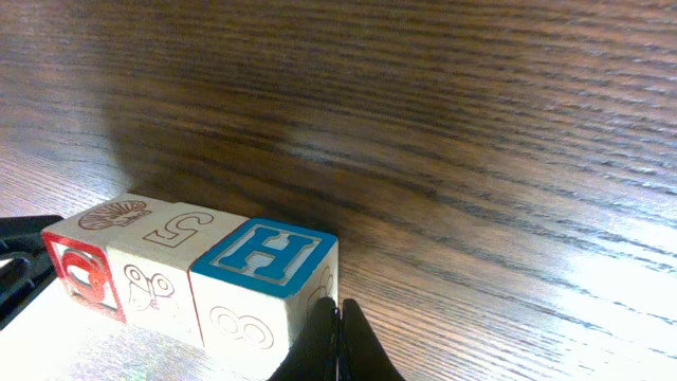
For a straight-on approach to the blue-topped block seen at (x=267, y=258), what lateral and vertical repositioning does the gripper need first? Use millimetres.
18 left / 16 up
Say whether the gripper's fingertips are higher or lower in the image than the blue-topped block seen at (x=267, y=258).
lower
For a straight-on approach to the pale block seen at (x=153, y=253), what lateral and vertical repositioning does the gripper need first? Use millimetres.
50 left / 16 up
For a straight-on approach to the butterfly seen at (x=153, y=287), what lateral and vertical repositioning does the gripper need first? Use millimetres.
50 left / 7 up
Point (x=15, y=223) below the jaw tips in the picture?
no
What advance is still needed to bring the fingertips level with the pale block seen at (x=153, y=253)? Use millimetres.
6
